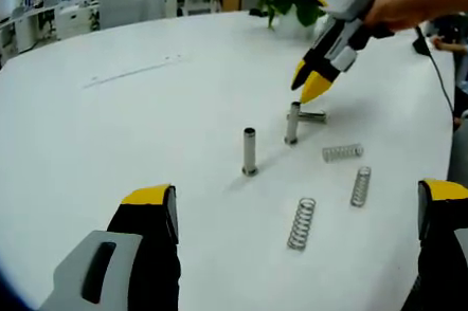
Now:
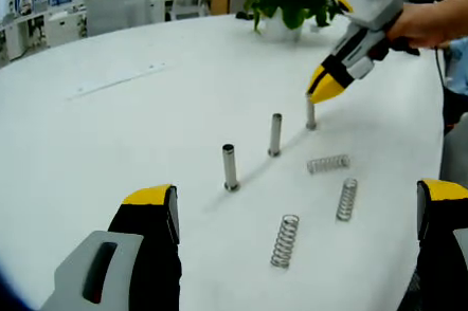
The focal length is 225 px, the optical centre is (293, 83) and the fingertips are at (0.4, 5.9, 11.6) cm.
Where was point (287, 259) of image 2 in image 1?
[304, 241]
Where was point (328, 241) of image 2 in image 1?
[343, 226]
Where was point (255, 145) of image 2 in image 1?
[272, 133]
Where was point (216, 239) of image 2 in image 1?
[233, 222]
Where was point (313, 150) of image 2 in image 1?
[329, 139]
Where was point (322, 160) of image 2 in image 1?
[337, 148]
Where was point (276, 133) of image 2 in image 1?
[294, 122]
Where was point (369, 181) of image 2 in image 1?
[382, 169]
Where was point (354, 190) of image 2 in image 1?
[367, 178]
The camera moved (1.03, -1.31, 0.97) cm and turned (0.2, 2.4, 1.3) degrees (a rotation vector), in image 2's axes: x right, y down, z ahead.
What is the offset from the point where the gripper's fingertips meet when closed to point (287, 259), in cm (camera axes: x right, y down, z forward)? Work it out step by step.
Same point in image 1: (304, 241)
Lens distortion: too large to triangulate
Depth ~ 15.0 cm
Right of the camera ~ -0.5 cm
Down from the camera ~ 15.2 cm
Offset = (right, down, depth) - fingertips = (-0.5, 15.2, 15.0) - (0.4, 5.9, 11.6) = (-0.9, 9.3, 3.4) cm
Between the fingers? no
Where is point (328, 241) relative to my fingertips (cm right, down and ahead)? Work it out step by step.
Same point in image 1: (343, 226)
Lens distortion: too large to triangulate
Depth ~ 17.2 cm
Right of the camera ~ 3.3 cm
Down from the camera ~ 14.9 cm
Offset = (right, down, depth) - fingertips = (3.3, 14.9, 17.2) - (0.4, 5.9, 11.6) = (2.9, 9.0, 5.6) cm
Between the fingers? no
